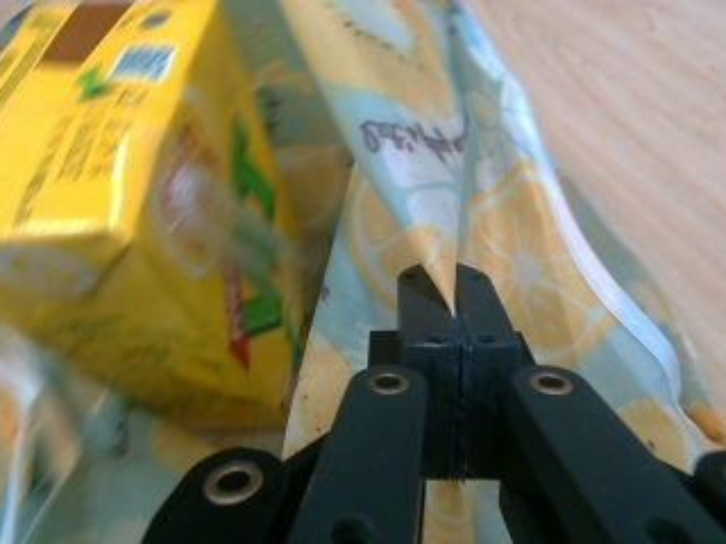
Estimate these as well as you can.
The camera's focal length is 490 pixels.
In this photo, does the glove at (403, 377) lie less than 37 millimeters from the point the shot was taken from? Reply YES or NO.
I can't tell, because I don't see any glove.

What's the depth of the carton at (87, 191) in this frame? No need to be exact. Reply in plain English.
Depth: 80 millimeters.

